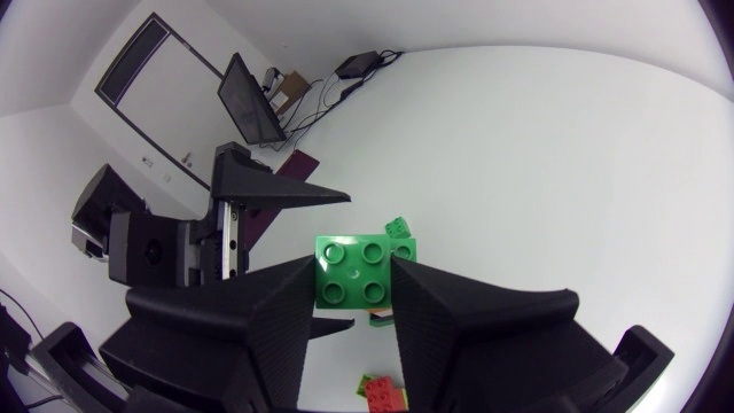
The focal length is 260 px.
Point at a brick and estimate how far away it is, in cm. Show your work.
Pixel: (357, 271)
Edge pixels: (353, 235), (353, 308)
Apparent span = 308 - 235 = 73 px
True span ~ 3.0 cm
Depth = focal length * true span / apparent span = 260 * 3.0 / 73 = 10.7 cm
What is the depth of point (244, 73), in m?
0.801
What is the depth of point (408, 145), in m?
0.531
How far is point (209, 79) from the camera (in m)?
2.173
